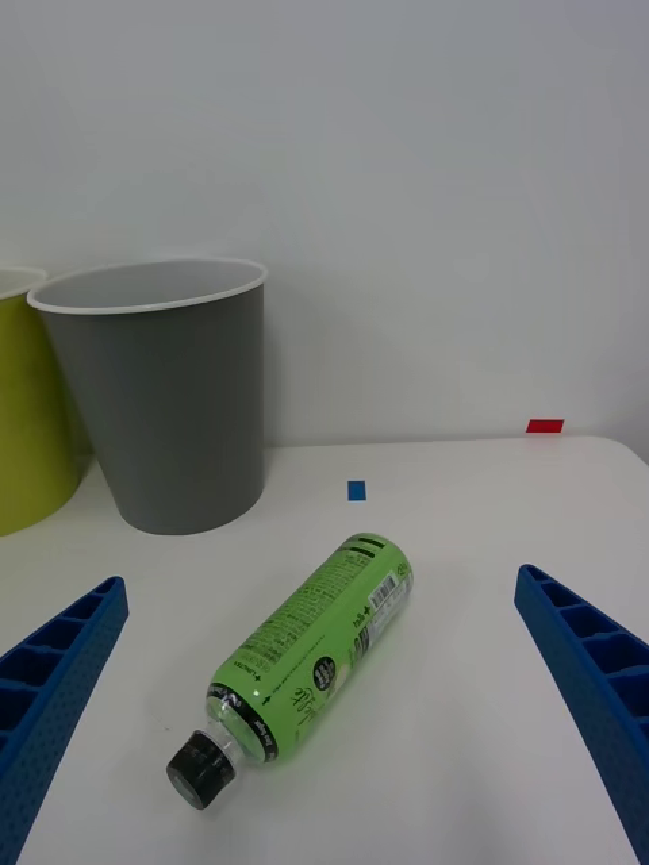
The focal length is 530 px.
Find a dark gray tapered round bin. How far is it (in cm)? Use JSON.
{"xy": [169, 385], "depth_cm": 42.9}
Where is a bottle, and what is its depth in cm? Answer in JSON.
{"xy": [271, 692], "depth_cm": 29.6}
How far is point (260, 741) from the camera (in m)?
0.290
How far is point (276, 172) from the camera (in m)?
0.519
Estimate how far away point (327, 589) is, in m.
0.358
